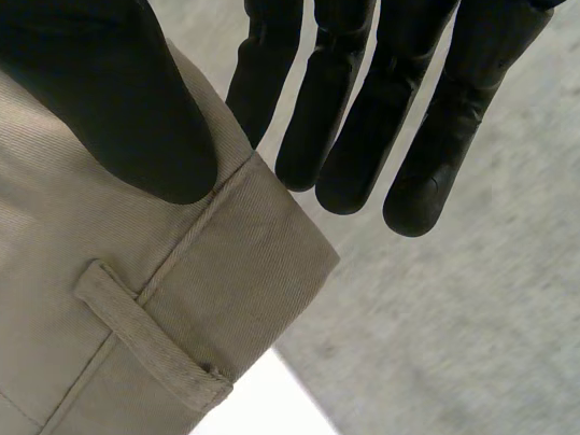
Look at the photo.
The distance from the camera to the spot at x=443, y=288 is 60.8cm.
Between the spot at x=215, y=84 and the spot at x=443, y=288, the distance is 54.3cm.
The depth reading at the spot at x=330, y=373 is 66.9cm.
